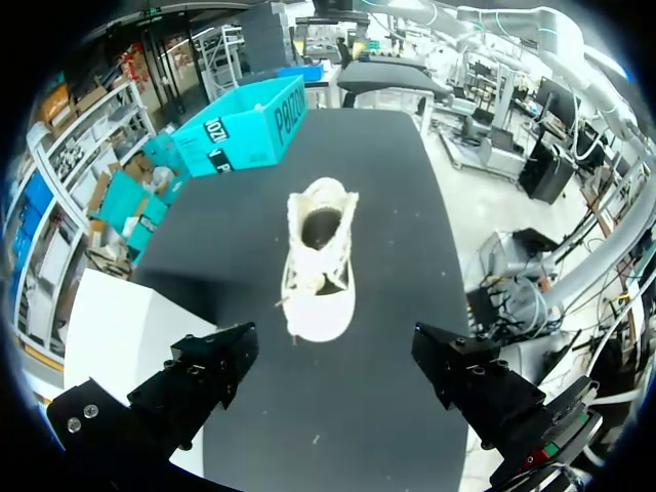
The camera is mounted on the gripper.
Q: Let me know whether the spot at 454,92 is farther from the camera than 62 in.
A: yes
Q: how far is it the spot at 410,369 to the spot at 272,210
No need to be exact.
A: 36 cm
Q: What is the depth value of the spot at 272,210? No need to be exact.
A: 41 cm
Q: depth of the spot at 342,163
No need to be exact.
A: 48 cm
